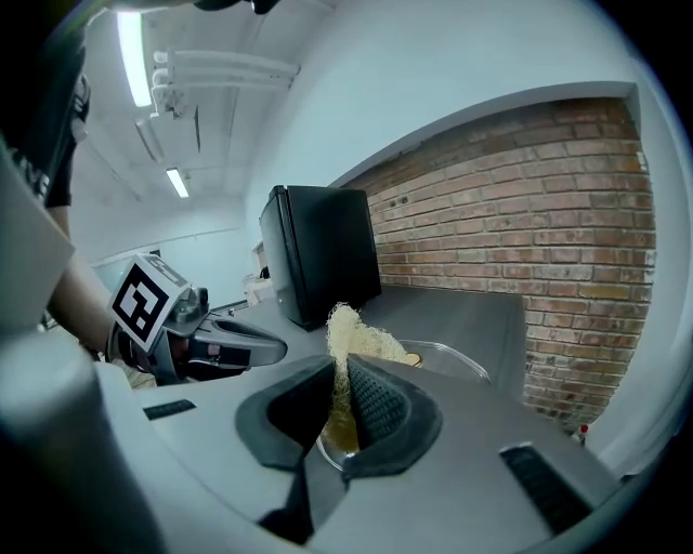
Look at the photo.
Say the depth of the scrubber at (351, 341). Answer in cm. Tell me briefly.
Approximately 11.2 centimetres.
Now find how far the spot at (454, 360) is from the scrubber at (351, 341). Answer in cm. Tell me briefly.
My estimate is 29.9 centimetres.
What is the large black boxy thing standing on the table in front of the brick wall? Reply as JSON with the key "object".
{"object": "mini fridge"}
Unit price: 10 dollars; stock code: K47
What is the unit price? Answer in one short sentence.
The unit price is 10 dollars.
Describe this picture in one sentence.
A wide-angle view from a gripper shows its dark jaws around a pale fibrous item above a grey table, with a second gripper bearing a black and white marker on the left and a brick wall behind.
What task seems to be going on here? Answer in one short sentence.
A gripper is holding a pale, fibrous scrubber, seemingly to clean a clear dish.
